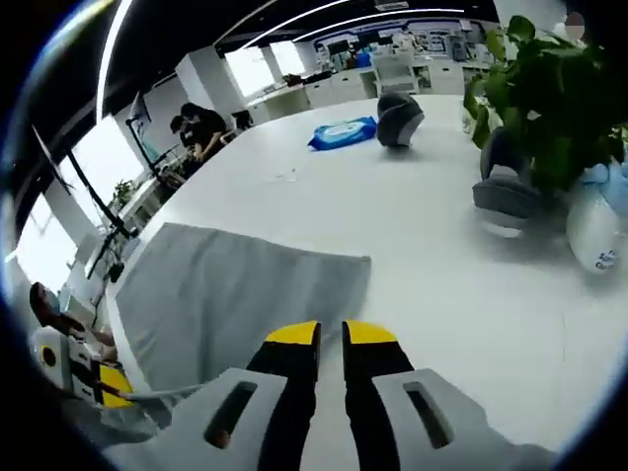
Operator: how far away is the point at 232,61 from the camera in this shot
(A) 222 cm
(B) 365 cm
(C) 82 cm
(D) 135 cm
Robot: B
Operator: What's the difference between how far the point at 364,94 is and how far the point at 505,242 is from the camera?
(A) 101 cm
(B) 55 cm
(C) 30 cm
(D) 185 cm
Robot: D
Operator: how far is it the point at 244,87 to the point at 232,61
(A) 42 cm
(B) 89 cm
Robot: B
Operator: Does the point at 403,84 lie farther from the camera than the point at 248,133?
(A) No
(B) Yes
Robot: B
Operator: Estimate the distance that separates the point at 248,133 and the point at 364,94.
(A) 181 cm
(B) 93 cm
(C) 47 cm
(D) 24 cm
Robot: A
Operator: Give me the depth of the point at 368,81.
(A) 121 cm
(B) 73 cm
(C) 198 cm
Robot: C
